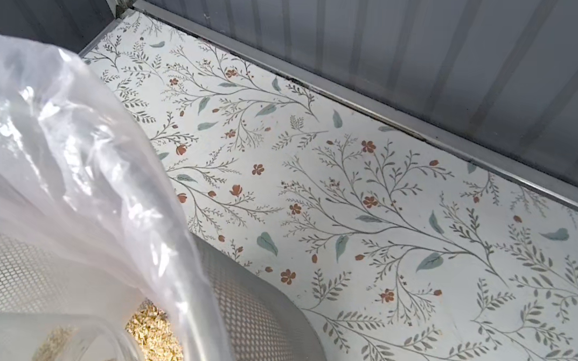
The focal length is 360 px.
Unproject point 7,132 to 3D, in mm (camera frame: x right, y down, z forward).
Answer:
(-103, -17, 122)

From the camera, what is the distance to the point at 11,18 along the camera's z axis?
0.553 metres

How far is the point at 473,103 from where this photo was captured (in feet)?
1.488

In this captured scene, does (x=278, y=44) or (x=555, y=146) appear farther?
(x=278, y=44)

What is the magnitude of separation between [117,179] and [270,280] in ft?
1.080

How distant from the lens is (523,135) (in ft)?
1.470

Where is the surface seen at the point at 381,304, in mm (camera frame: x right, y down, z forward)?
(96, 125, 397)

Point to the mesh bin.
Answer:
(276, 335)

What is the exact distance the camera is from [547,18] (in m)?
0.353

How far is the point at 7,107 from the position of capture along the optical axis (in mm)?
121

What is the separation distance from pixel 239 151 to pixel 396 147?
8.18 inches

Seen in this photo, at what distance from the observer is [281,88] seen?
55.4 centimetres

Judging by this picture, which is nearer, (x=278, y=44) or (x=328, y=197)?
(x=328, y=197)

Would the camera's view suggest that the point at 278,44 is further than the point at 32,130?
Yes

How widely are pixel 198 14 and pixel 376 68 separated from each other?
1.086 feet

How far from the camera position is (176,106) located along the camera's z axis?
1.809 ft

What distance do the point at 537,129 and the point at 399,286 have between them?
21.9 centimetres

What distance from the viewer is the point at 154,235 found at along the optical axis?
0.090m
